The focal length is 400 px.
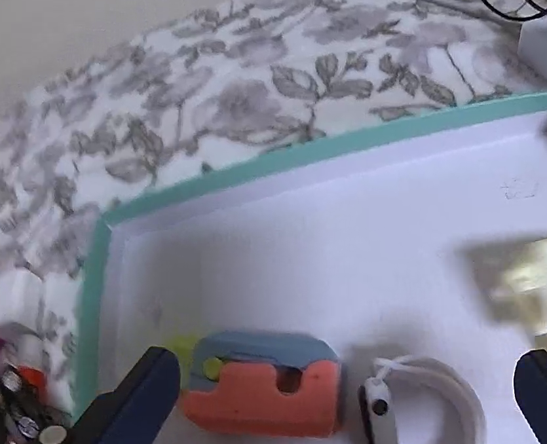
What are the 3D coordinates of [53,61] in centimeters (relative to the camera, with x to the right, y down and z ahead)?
(-31.6, -22.0, 47.3)

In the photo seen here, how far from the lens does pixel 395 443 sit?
11.9 cm

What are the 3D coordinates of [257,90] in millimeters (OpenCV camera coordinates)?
(-15, -101, 301)

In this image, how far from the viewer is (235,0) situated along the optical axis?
1.367 feet

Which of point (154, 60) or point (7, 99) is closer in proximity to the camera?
point (154, 60)

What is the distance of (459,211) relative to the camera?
19.3 centimetres

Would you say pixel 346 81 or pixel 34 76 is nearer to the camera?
pixel 346 81

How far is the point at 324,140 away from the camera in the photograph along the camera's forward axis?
8.27 inches

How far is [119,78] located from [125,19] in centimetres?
11.2

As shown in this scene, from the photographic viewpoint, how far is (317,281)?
0.653ft

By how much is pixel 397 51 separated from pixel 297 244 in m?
0.174

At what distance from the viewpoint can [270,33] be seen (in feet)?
1.136

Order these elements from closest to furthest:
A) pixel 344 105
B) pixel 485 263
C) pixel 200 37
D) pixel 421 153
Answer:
pixel 485 263
pixel 421 153
pixel 344 105
pixel 200 37

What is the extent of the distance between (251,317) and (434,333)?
89mm

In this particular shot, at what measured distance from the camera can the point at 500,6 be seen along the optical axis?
28.5 cm

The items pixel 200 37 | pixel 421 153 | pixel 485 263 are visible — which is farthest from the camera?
pixel 200 37

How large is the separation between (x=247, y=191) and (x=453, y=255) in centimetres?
11.9

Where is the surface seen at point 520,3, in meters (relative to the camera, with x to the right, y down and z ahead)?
(0.219, -0.209, 0.283)

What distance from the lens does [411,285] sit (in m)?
0.182

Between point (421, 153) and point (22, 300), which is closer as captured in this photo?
point (421, 153)

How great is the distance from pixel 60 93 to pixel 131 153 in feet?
0.766

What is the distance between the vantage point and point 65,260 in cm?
27.4

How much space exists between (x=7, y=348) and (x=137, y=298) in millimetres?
139
